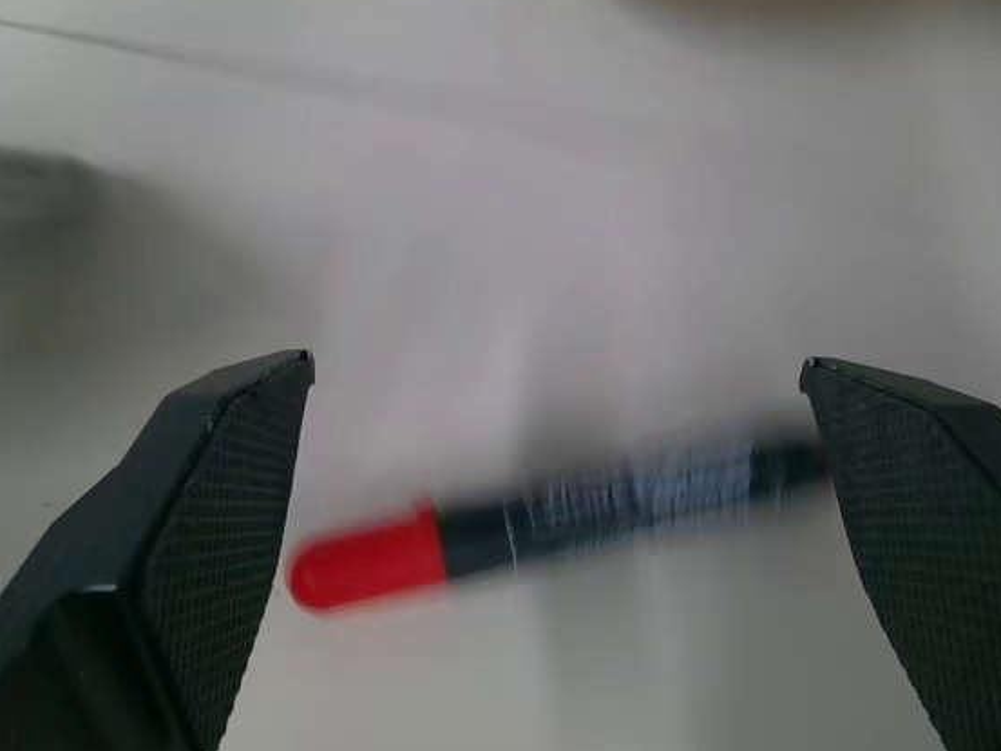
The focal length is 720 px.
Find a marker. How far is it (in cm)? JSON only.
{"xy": [667, 487], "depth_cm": 16.1}
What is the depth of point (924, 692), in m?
0.073
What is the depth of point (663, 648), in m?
0.153
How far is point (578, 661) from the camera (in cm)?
15.2
